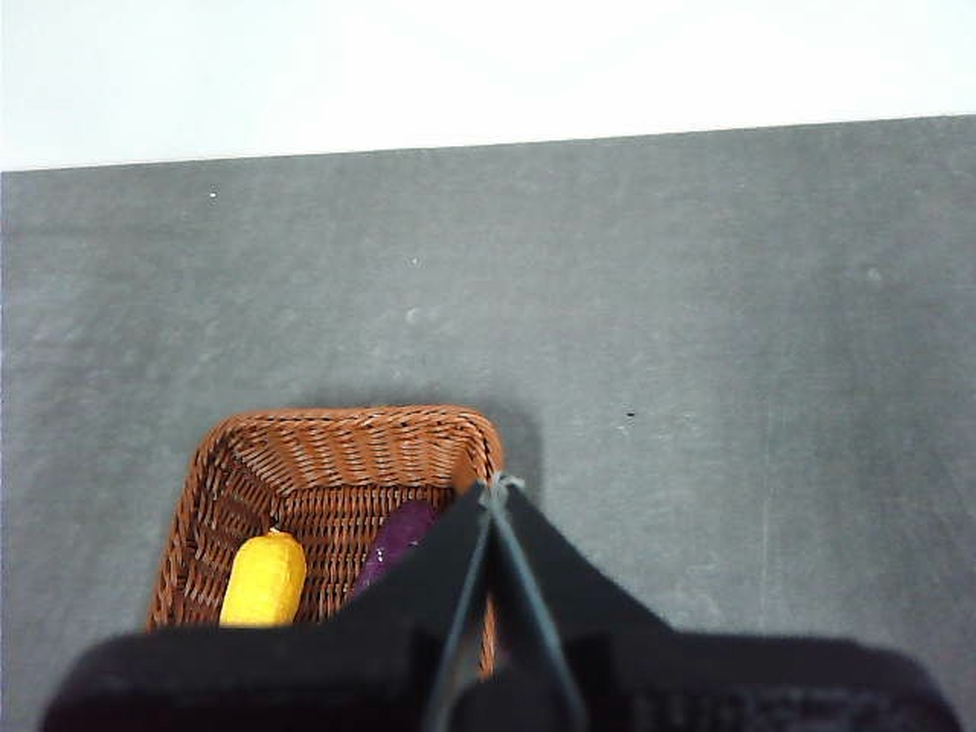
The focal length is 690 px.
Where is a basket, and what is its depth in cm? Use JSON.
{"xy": [316, 473], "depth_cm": 45.9}
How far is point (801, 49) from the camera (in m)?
0.54
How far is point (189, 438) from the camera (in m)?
0.52
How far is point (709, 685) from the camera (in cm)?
5.3
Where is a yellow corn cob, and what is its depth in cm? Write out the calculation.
Position in the image: (266, 583)
Edges: (233, 573), (301, 589)
Apparent span = sqrt((301 - 233)^2 + (589 - 573)^2) = 70 px
Real span ≈ 4.1 cm
Depth = focal length * real span / apparent span = 690 * 4.1 / 70 = 40.4 cm
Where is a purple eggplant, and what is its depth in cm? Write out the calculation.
Position in the image: (404, 526)
Edges: (360, 572), (429, 503)
Apparent span = sqrt((429 - 360)^2 + (572 - 503)^2) = 98 px
Real span ≈ 5.5 cm
Depth = focal length * real span / apparent span = 690 * 5.5 / 98 = 38.7 cm
